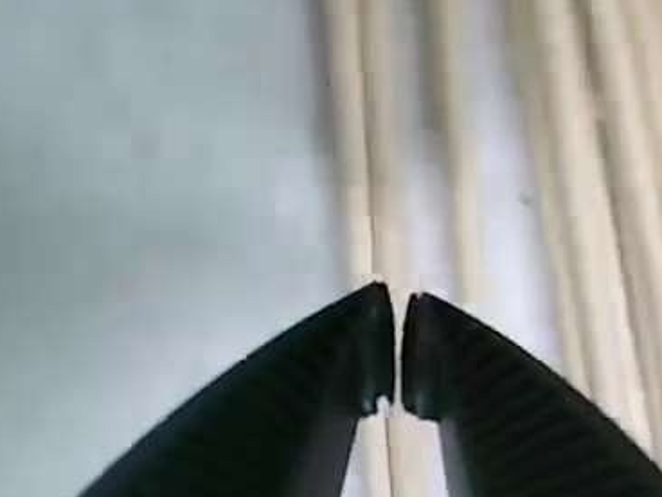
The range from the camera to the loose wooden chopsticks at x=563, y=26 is 0.14 m.
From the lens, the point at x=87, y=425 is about 0.17 m away.
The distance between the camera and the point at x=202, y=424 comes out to 0.10 m.
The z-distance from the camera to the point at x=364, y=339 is 0.12 m.
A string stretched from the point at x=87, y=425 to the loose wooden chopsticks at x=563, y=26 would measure 0.12 m.
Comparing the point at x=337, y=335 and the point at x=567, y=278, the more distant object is the point at x=567, y=278.
